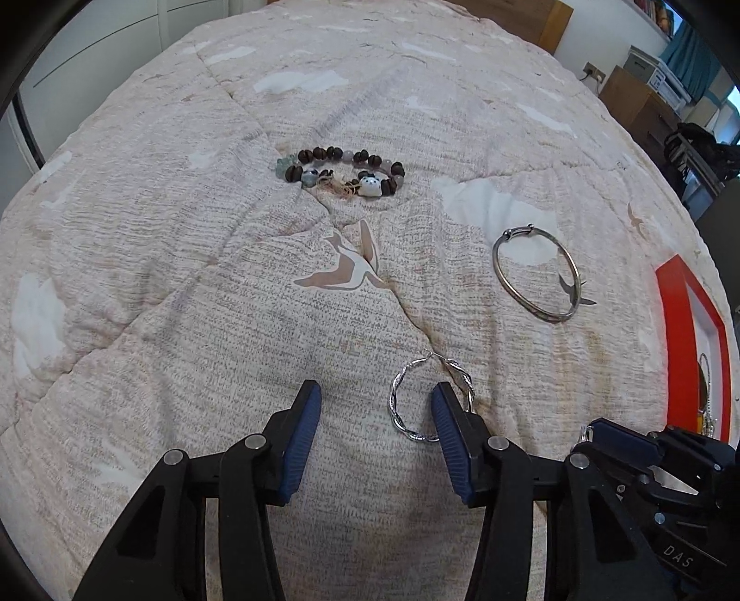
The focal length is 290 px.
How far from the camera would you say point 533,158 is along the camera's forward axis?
219 millimetres

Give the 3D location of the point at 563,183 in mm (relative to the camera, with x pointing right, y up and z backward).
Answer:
(181, 128, -212)

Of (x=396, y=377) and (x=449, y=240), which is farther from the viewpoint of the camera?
(x=449, y=240)

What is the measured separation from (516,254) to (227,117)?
25.6cm

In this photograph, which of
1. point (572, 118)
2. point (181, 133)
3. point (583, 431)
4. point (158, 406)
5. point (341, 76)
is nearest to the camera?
point (158, 406)

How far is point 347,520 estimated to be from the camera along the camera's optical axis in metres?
0.096

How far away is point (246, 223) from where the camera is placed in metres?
0.130

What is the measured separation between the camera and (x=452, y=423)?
0.089m

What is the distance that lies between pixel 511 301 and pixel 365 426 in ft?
0.329

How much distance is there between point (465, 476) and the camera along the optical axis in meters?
0.069

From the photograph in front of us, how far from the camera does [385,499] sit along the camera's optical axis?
10.1cm

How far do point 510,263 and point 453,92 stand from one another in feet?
0.871

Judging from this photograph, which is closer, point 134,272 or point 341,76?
point 134,272

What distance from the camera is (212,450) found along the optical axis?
0.313ft

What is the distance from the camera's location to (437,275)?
0.139 metres

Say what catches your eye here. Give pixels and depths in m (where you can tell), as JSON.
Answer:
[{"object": "beige quilt", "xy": [184, 277], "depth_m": 0.114}, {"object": "silver bangle", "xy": [536, 273]}, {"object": "twisted silver hoop earring", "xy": [418, 401]}, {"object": "dark beaded bracelet", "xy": [342, 170]}]

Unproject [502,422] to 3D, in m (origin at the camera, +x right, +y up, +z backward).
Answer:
(0.059, -0.050, -0.117)

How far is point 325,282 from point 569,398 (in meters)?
0.142
